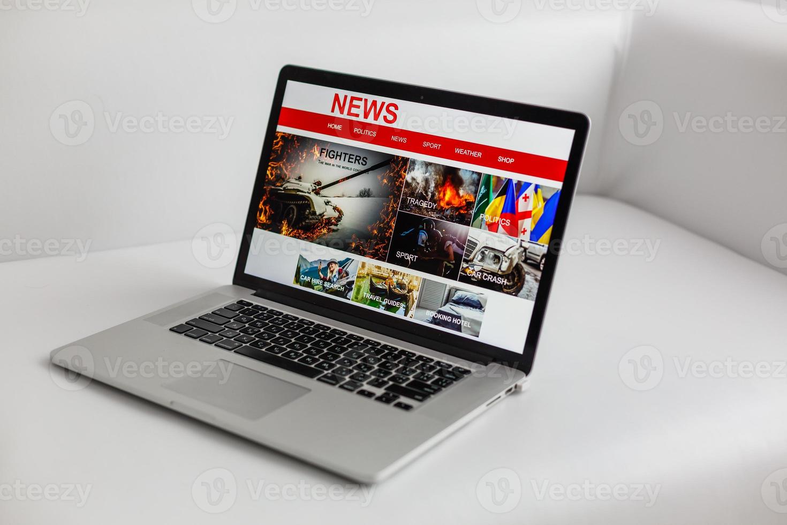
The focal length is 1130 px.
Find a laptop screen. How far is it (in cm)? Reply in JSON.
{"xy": [410, 210], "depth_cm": 114.4}
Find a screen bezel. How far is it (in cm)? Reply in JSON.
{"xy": [403, 323], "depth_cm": 112.4}
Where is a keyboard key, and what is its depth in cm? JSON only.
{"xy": [279, 361], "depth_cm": 104.0}
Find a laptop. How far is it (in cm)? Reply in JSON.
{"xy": [365, 278], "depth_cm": 115.9}
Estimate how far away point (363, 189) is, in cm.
116.9
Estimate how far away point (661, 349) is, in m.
1.163
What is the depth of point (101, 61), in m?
1.287
